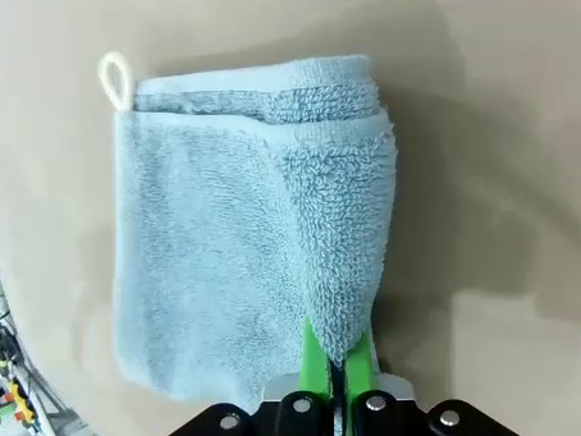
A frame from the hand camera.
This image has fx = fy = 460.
What depth would a depth sensor at the camera report for the spot at pixel (448, 272), in centimetres?
Answer:
About 15.6 cm.
What depth would a depth sensor at the camera report for the spot at pixel (479, 198), in centimetres?
Answer:
About 14.1 cm.
What depth would a depth sensor at the camera report for the spot at pixel (470, 301), in centimetres?
Answer:
About 15.3 cm.
What depth would a depth sensor at the camera report for the spot at pixel (69, 104), in centimetres?
Answer:
About 31.0 cm.
What depth would a depth sensor at the camera report for the spot at pixel (339, 78), in centimetres?
Answer:
About 12.7 cm.
What depth would a depth sensor at the camera report for the spot at pixel (449, 381), in centimetres?
Answer:
About 16.9 cm.
i need the depth for the spot at pixel (543, 40)
(in centimetres)
Answer:
About 11.2 cm.
How far is the spot at pixel (339, 78) away from the spot at pixel (543, 40), in centimetres?
Answer:
About 6.1 cm.
